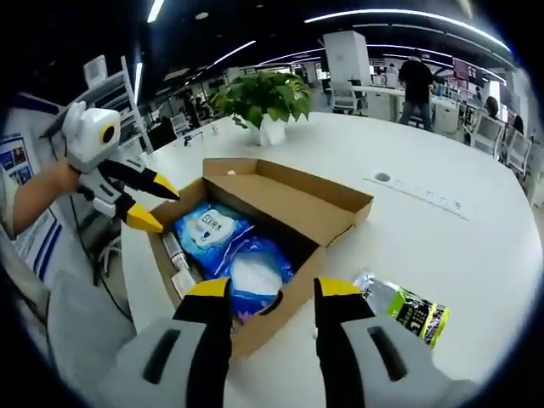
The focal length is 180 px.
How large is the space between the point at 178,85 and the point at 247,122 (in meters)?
6.418

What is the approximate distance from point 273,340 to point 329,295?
0.156 meters

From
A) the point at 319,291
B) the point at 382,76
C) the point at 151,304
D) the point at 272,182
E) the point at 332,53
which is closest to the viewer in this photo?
the point at 319,291

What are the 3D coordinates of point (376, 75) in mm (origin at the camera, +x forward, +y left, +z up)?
(3547, -3005, 3626)

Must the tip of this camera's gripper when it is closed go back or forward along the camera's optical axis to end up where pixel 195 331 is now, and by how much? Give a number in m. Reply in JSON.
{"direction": "back", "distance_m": 0.077}

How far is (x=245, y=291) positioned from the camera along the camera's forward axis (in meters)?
0.183

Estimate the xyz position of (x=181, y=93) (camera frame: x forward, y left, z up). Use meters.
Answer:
(4.889, 3.206, 3.773)

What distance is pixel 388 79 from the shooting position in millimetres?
3307

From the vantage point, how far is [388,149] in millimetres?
485

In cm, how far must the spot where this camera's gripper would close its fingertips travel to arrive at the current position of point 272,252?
8.9

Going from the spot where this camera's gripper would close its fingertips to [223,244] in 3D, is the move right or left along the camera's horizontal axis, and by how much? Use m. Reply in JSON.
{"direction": "left", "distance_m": 0.084}

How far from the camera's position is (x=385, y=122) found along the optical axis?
2.328 ft

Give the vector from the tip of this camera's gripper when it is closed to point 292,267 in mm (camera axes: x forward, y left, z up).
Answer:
(70, -12, -22)

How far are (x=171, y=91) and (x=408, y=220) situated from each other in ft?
23.000

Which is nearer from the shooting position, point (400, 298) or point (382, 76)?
point (400, 298)

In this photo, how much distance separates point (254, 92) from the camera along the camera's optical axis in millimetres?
512

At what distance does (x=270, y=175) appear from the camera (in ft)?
1.387

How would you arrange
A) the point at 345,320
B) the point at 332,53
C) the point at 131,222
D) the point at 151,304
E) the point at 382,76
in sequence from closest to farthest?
1. the point at 345,320
2. the point at 131,222
3. the point at 151,304
4. the point at 382,76
5. the point at 332,53

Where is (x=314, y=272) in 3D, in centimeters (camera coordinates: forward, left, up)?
(17.6, -4.5, -7.6)

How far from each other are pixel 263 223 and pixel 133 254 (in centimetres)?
36.0

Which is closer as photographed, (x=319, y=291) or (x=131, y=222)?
(x=319, y=291)

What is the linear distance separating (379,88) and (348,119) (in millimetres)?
2561

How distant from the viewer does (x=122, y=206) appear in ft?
0.503

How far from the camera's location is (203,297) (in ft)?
0.256

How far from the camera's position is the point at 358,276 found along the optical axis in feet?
0.700

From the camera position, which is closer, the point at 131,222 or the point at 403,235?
the point at 131,222

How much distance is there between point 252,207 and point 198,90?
6.774 metres
